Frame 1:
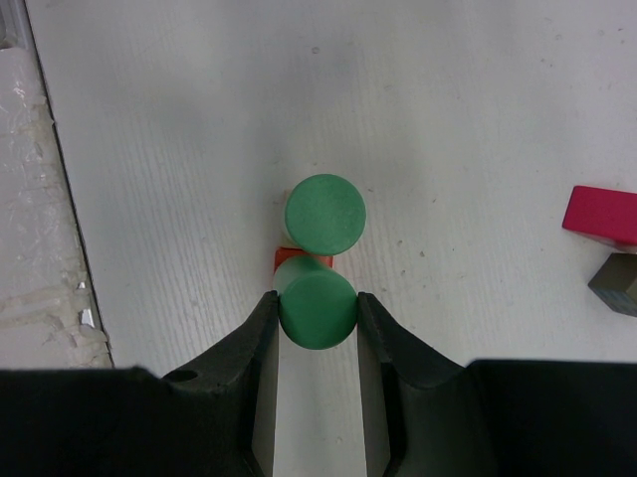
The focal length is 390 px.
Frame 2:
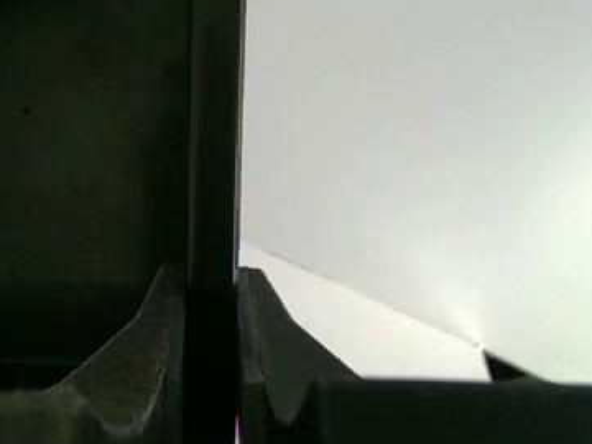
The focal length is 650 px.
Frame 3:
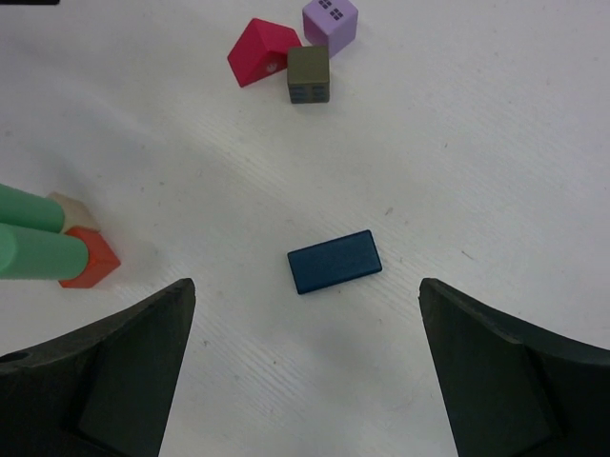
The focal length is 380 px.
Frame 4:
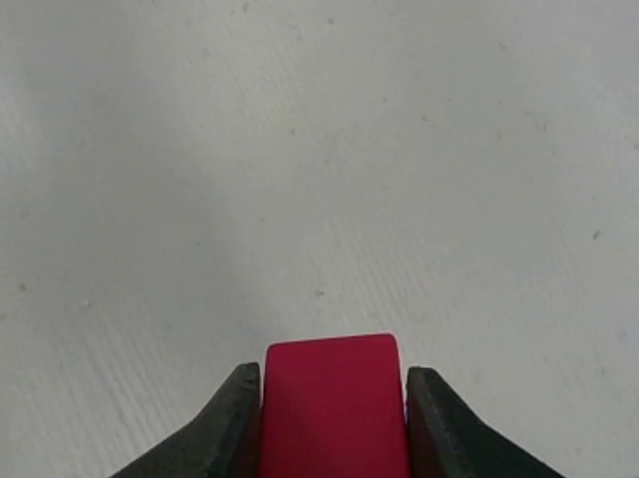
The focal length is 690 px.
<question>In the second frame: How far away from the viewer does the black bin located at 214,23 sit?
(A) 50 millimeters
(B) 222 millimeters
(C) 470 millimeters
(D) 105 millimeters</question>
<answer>D</answer>
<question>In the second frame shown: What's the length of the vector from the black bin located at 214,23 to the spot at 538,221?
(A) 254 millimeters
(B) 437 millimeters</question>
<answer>B</answer>
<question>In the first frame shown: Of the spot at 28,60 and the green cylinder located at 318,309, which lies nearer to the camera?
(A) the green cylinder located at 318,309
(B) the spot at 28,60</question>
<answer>A</answer>
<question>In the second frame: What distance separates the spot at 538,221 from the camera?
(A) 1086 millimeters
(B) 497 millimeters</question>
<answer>B</answer>
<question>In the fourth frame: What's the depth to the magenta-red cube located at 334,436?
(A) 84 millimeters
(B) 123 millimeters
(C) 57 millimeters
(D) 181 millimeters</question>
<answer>B</answer>
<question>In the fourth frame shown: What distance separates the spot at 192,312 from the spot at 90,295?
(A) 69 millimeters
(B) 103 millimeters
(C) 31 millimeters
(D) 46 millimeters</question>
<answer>D</answer>
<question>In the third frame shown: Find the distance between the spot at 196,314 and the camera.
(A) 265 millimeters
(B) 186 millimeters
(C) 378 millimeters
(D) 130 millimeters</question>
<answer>A</answer>
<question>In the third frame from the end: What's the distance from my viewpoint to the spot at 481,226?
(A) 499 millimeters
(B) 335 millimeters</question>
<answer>A</answer>
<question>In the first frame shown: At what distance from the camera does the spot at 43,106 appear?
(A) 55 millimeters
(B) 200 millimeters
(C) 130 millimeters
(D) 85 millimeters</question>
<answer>B</answer>
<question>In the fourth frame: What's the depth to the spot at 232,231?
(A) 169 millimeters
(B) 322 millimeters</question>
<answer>B</answer>
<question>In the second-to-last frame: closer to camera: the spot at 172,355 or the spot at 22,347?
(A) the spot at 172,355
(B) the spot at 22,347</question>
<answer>A</answer>
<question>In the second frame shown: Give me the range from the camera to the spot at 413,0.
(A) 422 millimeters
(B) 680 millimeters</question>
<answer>A</answer>
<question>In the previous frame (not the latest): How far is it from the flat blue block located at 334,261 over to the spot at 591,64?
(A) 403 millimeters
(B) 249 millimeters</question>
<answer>B</answer>
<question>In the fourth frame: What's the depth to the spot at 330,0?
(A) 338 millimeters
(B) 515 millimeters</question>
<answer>A</answer>
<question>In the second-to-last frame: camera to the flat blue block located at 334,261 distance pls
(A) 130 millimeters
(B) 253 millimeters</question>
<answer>B</answer>
